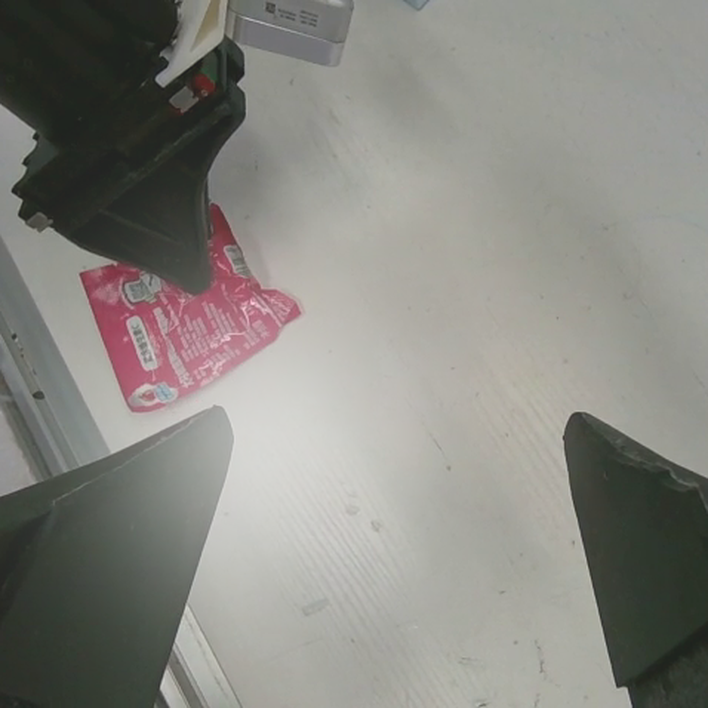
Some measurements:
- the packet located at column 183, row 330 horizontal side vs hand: Left
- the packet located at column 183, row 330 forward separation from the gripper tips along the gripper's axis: 13.4 cm
